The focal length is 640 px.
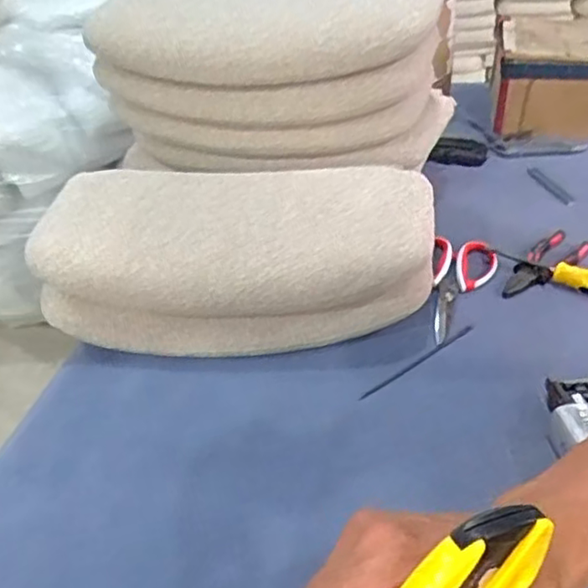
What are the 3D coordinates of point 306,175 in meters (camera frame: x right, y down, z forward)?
(0.015, -0.141, 0.766)

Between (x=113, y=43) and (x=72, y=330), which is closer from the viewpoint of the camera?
(x=72, y=330)

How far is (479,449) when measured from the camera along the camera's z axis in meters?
0.598

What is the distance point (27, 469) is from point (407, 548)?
475 mm

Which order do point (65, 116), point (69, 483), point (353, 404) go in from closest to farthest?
point (69, 483)
point (353, 404)
point (65, 116)

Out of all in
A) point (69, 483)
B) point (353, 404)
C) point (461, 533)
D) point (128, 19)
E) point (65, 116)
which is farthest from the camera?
point (65, 116)

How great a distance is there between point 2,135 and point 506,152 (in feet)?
3.586

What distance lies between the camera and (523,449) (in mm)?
596

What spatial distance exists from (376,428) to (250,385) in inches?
5.51

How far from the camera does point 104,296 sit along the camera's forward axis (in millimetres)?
682

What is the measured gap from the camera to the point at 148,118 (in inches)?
35.29

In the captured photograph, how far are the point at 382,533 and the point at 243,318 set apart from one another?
0.451 meters

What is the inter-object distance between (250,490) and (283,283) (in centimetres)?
20.2

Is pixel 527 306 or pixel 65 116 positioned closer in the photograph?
pixel 527 306

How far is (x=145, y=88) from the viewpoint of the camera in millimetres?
850

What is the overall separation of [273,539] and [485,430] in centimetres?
22.8

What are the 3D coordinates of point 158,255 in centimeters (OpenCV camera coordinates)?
(-14.3, -4.0, 67.4)

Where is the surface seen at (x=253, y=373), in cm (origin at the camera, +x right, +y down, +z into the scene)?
(-4.4, 8.5, 68.5)

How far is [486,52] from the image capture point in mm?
1937

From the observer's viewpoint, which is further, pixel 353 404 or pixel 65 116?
pixel 65 116

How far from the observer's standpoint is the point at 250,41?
743 millimetres

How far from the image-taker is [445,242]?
81.1 cm

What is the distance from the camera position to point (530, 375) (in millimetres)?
659
